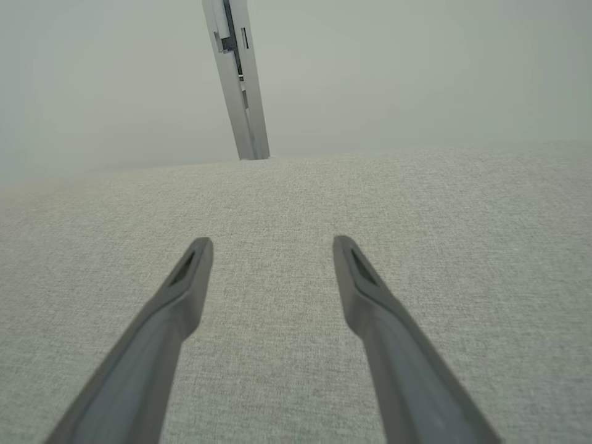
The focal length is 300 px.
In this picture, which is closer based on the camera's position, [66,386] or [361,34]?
[66,386]

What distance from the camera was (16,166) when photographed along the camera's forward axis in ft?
2.538

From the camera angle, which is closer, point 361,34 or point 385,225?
point 385,225

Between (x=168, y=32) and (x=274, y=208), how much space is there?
19.96 inches

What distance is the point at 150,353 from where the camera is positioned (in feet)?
0.205

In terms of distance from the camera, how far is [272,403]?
0.147 meters

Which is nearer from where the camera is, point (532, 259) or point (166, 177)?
point (532, 259)

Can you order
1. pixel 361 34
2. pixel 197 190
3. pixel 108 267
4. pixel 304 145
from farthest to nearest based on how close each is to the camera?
pixel 304 145, pixel 361 34, pixel 197 190, pixel 108 267

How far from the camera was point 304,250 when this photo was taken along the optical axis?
22.9 centimetres

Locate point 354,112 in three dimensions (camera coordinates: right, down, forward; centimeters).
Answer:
(11.5, -21.9, 62.3)

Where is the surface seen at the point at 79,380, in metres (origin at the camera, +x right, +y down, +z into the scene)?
(-0.124, 0.092, 0.160)

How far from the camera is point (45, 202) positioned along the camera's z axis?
13.82 inches

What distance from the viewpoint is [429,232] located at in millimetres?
236

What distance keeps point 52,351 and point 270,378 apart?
0.468ft

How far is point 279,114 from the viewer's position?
637 mm

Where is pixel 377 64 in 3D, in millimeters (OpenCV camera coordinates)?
(147, -287, 569)

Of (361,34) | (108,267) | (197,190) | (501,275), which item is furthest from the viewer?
(361,34)

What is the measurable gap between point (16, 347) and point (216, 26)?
0.587 metres

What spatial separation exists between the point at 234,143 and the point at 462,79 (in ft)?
1.502

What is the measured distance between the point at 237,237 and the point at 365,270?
0.168 m

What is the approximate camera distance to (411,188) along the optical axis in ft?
0.951

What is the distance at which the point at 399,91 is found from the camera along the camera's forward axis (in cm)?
59.3

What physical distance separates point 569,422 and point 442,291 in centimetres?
7.6
